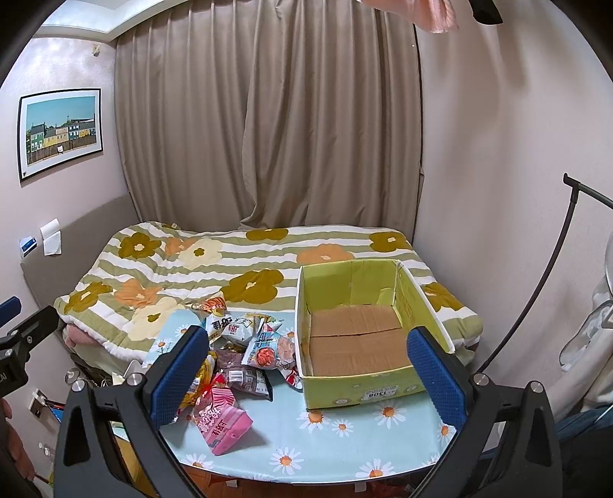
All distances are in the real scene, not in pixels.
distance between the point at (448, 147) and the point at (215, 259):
140.4cm
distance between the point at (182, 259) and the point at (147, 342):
63.6cm
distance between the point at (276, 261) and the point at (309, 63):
122.4cm
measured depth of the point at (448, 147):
97.6cm
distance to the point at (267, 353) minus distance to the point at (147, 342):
-27.6cm
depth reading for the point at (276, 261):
118.1cm
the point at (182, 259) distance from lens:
121.6cm
